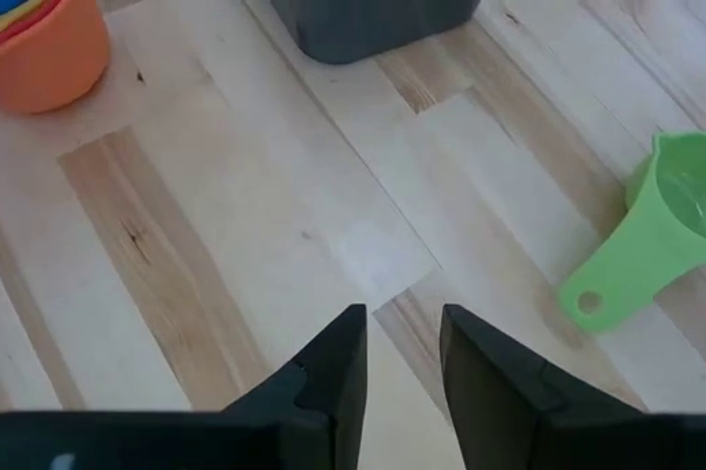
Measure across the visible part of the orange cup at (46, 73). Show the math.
Physical size ≈ 4.1 cm
Edges: (18, 33), (68, 103)
Apparent size = sqrt((68 - 18)^2 + (103 - 33)^2) = 86 px
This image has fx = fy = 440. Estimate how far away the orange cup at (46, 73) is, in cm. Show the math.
Depth = focal length * physical size / apparent size = 440 * 4.1 / 86 = 21.0 cm
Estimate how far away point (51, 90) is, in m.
0.209
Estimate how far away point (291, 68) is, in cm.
25.3
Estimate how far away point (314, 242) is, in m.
0.222
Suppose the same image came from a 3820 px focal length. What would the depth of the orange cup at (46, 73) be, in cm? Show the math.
Depth = focal length * physical size / apparent size = 3820 * 4.1 / 86 = 182.1 cm
